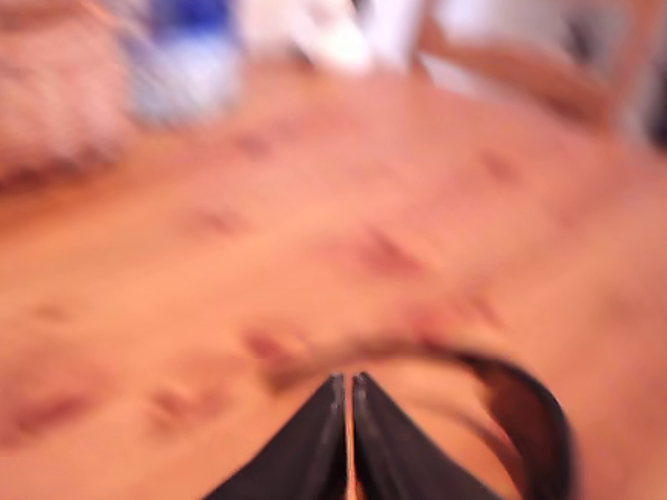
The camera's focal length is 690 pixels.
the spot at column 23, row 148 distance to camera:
0.537 meters
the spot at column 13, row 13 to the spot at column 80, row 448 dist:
0.443 meters
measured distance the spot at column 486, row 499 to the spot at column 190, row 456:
0.289 meters
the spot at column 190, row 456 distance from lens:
0.350 meters
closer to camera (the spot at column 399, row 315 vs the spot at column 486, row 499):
The spot at column 486, row 499
